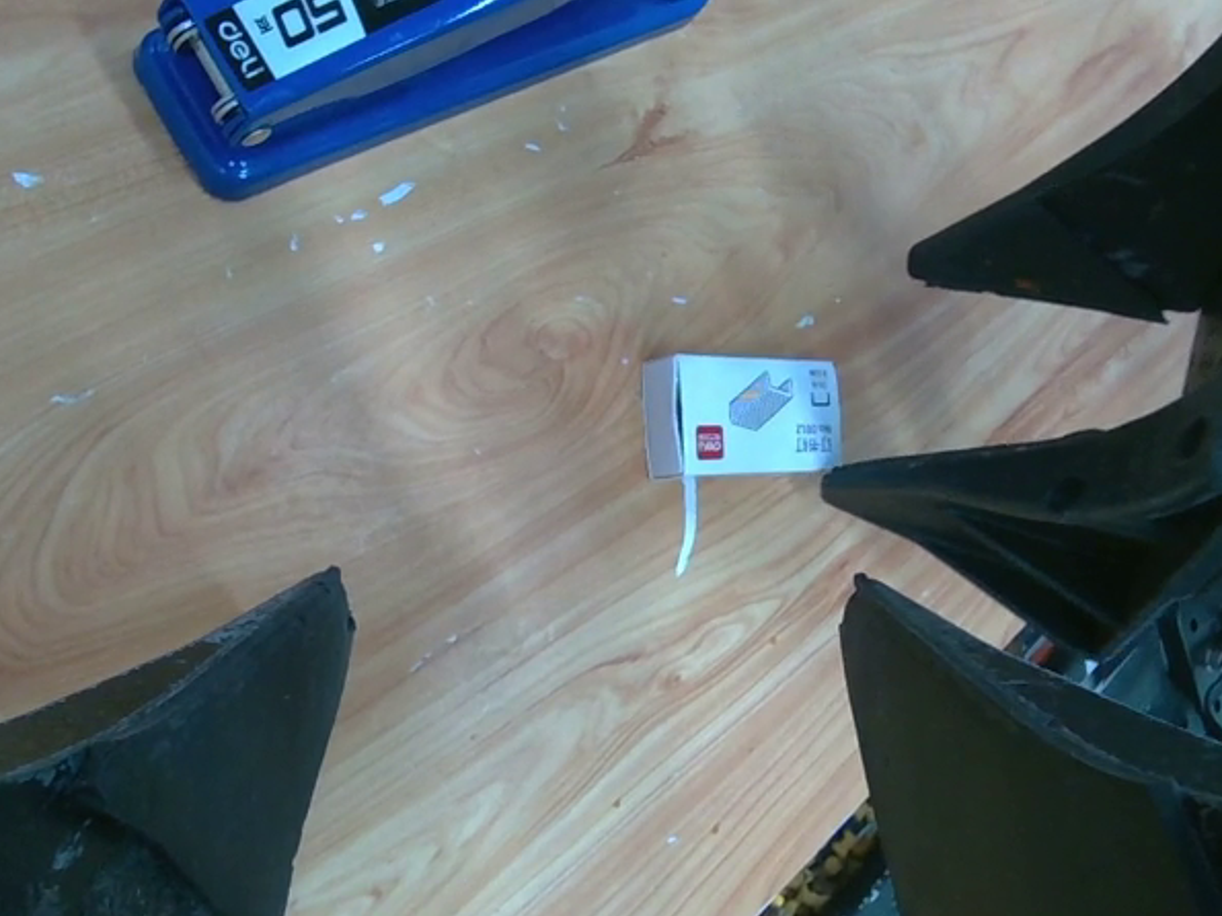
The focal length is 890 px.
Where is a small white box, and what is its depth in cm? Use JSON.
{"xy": [742, 413], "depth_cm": 22.6}
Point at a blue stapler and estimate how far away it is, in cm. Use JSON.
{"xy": [288, 74], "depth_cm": 15.0}
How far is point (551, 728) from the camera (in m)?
0.213
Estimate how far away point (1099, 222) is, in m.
0.227
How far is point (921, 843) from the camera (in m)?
0.113
